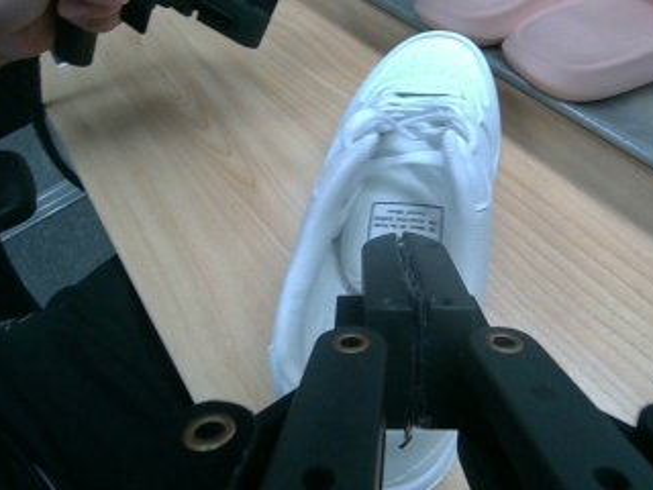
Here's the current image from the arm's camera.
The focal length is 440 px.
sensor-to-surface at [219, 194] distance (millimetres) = 315
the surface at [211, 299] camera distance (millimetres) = 271
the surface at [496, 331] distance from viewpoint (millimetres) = 74
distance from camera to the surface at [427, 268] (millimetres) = 95
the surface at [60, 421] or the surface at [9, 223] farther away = surface at [9, 223]
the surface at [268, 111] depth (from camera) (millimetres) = 354
